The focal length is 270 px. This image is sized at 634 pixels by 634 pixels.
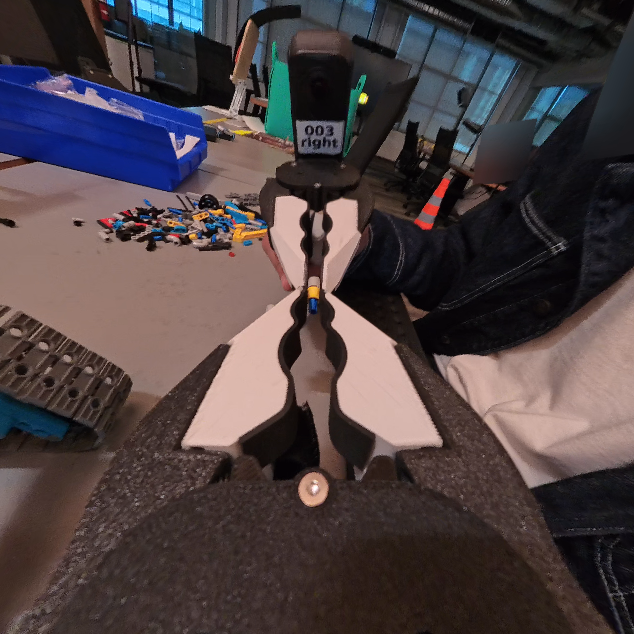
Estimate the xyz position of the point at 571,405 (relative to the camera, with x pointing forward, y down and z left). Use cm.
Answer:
(23.5, 7.8, -22.5)

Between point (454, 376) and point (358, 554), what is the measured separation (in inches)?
14.10

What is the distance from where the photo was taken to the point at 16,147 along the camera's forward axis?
41.7 centimetres

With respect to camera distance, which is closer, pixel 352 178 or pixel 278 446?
pixel 278 446

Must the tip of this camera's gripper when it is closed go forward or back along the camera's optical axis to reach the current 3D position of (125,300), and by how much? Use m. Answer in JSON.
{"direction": "forward", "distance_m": 0.110}

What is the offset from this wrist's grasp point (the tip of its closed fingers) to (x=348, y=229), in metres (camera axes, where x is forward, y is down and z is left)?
(0.035, -0.047, -0.022)

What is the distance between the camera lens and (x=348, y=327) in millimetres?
104

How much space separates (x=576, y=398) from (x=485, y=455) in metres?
0.257

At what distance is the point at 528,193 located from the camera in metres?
0.308

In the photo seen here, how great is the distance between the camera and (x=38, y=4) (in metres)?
0.935

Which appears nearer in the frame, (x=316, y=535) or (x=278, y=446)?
(x=316, y=535)

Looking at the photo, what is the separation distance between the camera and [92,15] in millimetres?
2674

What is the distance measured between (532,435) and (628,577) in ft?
0.299

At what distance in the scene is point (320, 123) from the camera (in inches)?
8.36

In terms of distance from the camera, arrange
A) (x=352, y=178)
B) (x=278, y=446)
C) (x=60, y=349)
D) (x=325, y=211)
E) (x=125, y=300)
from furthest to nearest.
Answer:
(x=125, y=300) > (x=352, y=178) > (x=325, y=211) > (x=60, y=349) > (x=278, y=446)

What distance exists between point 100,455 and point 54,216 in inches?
13.14

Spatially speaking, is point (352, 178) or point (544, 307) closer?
point (352, 178)

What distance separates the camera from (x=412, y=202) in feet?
13.368

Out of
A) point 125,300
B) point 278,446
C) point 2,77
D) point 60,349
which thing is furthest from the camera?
point 2,77

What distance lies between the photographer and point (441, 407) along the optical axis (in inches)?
2.84

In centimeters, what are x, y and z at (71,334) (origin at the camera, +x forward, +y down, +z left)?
(22.0, 1.5, 20.3)

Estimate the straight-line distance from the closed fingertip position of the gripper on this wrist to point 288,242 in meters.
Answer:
0.046

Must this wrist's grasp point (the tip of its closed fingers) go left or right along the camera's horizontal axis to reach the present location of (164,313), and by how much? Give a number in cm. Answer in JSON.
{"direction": "left", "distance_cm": 15.1}

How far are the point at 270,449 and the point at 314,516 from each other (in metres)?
0.024

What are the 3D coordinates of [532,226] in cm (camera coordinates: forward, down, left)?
(28.0, -9.5, -22.7)

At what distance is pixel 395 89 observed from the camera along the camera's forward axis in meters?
0.935

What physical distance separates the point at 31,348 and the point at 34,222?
0.959ft
